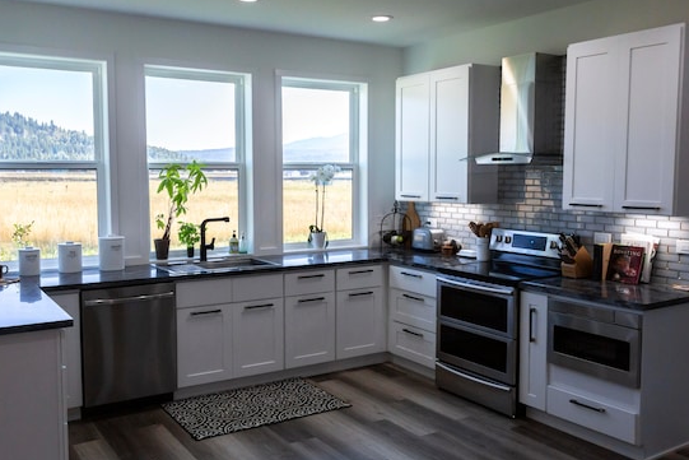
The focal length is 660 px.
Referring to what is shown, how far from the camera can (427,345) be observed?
4.87 metres

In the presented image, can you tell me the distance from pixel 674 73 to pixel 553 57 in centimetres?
104

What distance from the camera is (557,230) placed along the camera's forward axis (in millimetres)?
4655

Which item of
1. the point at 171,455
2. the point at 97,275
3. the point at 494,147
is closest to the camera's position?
the point at 171,455

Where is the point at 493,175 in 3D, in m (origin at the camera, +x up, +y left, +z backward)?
(0.42, -1.14, -5.04)

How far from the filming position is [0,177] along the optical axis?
429 centimetres

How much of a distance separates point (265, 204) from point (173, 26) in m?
1.52

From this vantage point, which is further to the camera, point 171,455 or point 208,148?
point 208,148

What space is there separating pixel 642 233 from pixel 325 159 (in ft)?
8.74

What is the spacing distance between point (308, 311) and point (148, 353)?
4.01 feet

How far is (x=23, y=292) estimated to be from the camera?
344 cm

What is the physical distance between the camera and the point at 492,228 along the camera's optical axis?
16.5 feet

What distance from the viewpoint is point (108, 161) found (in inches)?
180

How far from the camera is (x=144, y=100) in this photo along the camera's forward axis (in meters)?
4.68

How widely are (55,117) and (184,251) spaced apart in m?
1.34

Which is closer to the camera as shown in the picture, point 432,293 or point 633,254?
point 633,254

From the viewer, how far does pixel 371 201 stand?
19.2 feet

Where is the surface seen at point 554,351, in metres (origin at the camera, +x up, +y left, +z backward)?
(-0.71, -1.24, -3.92)

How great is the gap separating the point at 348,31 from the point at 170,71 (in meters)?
1.42

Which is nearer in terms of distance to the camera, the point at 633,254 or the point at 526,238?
the point at 633,254

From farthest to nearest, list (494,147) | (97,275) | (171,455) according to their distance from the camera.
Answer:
(494,147) → (97,275) → (171,455)

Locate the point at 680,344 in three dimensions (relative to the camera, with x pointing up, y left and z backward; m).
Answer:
(-0.64, -1.87, -3.72)

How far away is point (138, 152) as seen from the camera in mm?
4673
